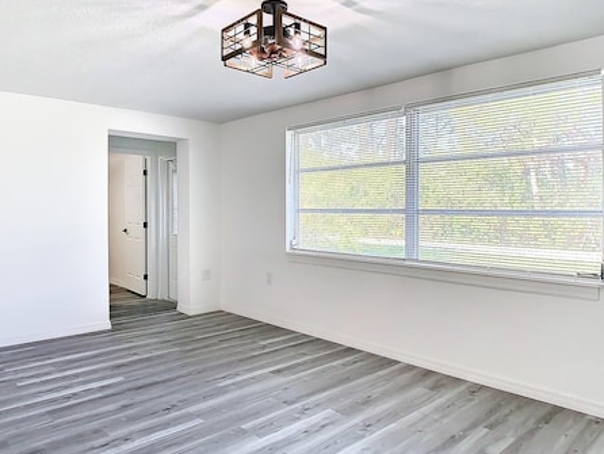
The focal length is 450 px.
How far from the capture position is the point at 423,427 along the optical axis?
2.70 meters

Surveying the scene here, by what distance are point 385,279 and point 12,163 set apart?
364cm

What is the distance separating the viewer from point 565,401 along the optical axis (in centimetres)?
299

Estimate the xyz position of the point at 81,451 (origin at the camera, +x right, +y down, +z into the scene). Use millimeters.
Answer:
(-1177, 1200, 2355)

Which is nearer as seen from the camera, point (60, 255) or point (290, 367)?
point (290, 367)

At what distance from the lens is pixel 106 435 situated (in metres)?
2.53

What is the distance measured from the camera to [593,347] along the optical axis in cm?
289

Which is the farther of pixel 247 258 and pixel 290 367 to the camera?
pixel 247 258

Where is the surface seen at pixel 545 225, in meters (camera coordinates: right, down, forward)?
(1.65, -0.01, 3.10)

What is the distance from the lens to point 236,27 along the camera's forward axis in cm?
227

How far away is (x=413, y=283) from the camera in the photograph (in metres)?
3.80

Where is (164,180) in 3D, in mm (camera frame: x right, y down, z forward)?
(-2016, -675, 6461)

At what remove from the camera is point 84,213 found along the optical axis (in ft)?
15.1

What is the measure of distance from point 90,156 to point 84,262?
1.11m

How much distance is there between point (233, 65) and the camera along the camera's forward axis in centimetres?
243

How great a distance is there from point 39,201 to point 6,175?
37 cm

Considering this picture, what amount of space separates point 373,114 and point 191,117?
2.32m

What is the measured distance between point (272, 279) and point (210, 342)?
1.05 m

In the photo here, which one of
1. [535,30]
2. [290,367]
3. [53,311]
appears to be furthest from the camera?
[53,311]

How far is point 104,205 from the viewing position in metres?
4.75

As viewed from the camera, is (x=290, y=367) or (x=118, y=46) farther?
(x=290, y=367)

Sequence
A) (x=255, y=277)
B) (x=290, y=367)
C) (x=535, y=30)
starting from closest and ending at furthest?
1. (x=535, y=30)
2. (x=290, y=367)
3. (x=255, y=277)

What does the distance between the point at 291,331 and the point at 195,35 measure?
124 inches
